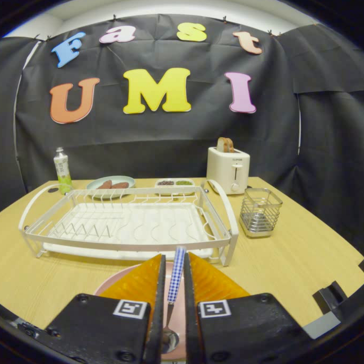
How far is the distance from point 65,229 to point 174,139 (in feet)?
2.187

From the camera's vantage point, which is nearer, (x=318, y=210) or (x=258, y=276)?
(x=258, y=276)

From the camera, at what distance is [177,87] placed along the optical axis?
748 millimetres

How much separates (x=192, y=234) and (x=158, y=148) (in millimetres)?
585

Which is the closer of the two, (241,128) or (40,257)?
(40,257)

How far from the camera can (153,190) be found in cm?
47.8

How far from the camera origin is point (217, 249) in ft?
1.006

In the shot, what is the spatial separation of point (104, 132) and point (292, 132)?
1.084 metres

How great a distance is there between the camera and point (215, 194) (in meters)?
0.604

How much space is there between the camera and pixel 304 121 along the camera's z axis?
2.596 feet

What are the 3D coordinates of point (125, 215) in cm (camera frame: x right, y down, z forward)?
(-15.3, 10.2, 43.8)

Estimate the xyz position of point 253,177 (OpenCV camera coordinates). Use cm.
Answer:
(40.9, -3.6, 92.2)

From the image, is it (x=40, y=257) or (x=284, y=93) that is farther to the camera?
(x=284, y=93)

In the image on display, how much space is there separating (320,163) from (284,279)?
33.71 inches

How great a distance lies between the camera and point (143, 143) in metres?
0.812

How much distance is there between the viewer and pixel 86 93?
2.225 feet

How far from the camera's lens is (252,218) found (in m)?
0.347
